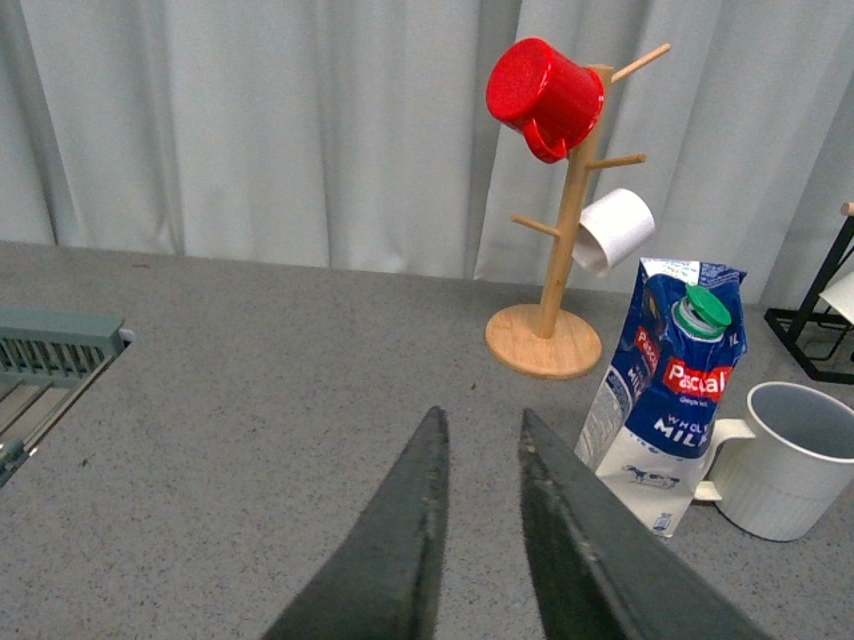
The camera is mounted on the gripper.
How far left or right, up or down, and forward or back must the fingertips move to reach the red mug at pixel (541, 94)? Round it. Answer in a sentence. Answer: Go 3 inches to the right, 1 inch up and 14 inches forward.
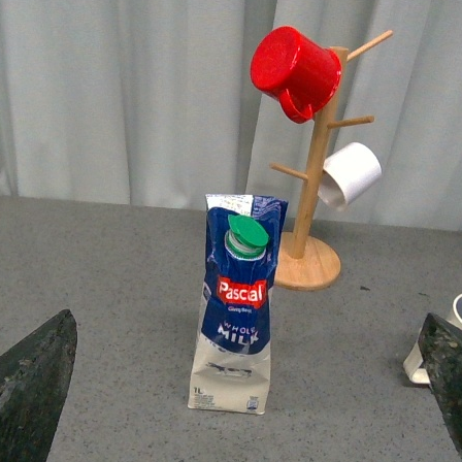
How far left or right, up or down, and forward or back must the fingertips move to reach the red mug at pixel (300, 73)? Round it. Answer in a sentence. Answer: Go 3 inches to the right, 1 inch up and 14 inches forward.
